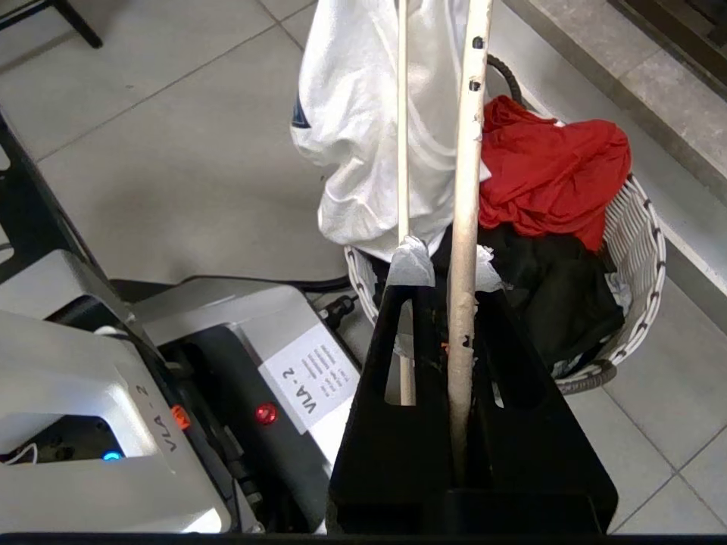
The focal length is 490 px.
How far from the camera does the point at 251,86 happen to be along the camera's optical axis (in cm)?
113.4

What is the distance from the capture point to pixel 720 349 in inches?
31.16

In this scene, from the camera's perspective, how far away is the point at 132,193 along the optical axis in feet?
3.648

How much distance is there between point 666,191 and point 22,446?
34.69 inches

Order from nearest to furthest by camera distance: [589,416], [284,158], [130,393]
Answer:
[130,393], [589,416], [284,158]

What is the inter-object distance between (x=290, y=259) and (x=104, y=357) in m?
0.614

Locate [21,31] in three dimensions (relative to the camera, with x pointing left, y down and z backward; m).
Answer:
(0.855, -0.605, -1.283)

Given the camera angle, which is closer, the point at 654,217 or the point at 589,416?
the point at 654,217

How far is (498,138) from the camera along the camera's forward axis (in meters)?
0.607

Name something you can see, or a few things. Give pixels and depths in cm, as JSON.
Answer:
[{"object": "black garment", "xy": [555, 295], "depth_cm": 54.3}, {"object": "red cloth", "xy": [551, 174], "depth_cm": 54.6}]

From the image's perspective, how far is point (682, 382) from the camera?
2.576ft

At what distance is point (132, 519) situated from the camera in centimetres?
29.4

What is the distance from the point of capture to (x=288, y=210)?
1.032 metres

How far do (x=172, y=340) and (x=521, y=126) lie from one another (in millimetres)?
535

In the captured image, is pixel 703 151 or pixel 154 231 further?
pixel 154 231

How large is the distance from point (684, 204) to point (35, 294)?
0.863 meters

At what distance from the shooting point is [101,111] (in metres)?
1.186

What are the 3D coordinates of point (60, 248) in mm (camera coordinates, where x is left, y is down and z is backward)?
(288, -23, -485)
